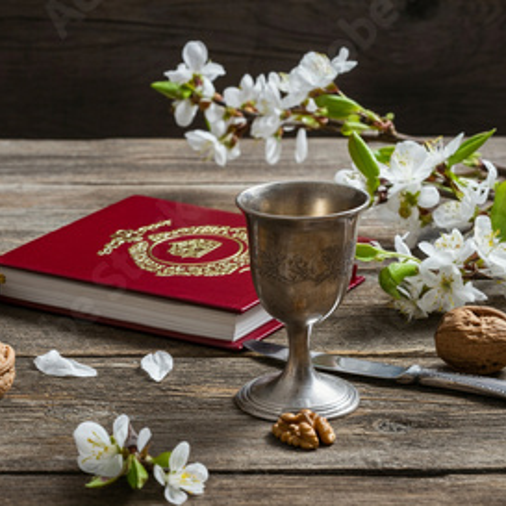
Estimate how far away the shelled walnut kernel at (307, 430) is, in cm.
113.0
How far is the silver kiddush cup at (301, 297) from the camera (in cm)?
114.9
